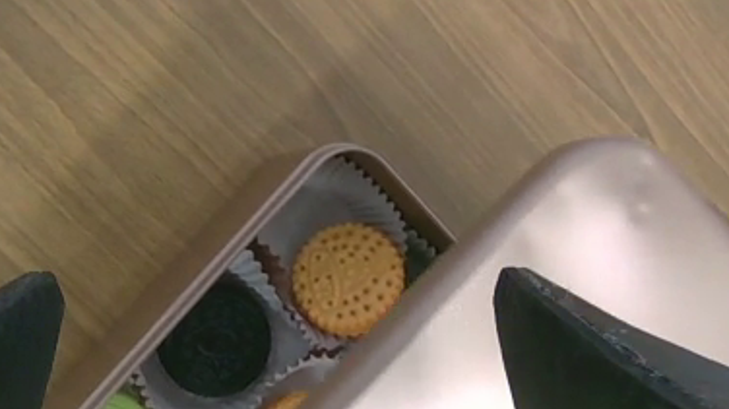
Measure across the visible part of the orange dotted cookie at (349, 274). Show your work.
True span ≈ 4.8 cm
Opposite edges: (306, 318), (387, 237)
Apparent span = √((387 - 306)² + (318 - 237)²) = 115 px
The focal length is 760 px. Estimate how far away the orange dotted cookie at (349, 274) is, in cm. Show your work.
Depth = focal length × true span / apparent span = 760 × 4.8 / 115 = 31.7 cm
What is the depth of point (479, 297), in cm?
18.8
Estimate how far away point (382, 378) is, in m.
0.18
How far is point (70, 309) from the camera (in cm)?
30.2
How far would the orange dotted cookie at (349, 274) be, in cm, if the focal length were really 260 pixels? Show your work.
Depth = focal length × true span / apparent span = 260 × 4.8 / 115 = 10.9 cm
